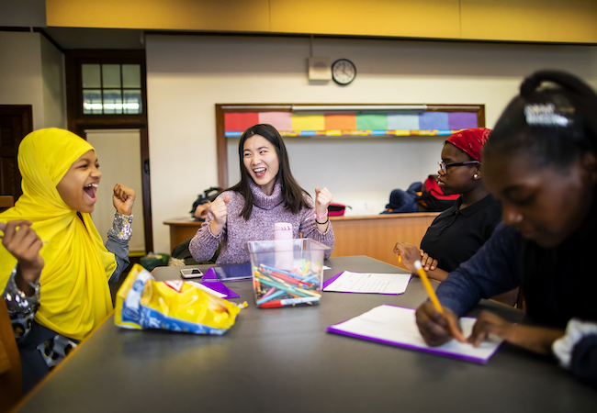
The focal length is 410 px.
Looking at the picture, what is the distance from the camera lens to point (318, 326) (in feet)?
2.98

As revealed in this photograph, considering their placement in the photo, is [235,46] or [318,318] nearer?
[318,318]

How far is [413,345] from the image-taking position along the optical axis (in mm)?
761

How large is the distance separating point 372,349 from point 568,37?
5281mm

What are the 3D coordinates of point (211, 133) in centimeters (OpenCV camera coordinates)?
(-94, -79, 439)

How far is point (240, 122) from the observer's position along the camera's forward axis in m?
4.34

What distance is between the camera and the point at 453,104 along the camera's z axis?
4.71 m

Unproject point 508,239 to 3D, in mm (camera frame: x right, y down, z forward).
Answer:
(485, 77, 939)

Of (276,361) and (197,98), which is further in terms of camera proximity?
(197,98)

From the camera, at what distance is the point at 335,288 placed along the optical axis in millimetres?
1237

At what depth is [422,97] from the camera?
470 cm

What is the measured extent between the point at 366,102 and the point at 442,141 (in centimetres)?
107

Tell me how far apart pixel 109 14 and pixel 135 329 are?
12.9ft

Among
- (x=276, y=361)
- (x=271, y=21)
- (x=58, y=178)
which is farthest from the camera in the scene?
(x=271, y=21)

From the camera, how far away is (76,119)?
5.07 metres

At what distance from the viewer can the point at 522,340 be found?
710mm

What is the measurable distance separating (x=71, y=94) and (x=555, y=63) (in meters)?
5.97

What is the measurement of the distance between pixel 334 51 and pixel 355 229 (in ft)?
6.81

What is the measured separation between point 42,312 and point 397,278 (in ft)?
3.61

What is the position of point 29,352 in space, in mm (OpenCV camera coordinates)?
(-727, 397, 1101)

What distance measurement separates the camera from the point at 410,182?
4.86 m

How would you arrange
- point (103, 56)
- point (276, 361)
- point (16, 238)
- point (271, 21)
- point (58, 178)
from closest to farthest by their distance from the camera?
point (276, 361) < point (16, 238) < point (58, 178) < point (271, 21) < point (103, 56)
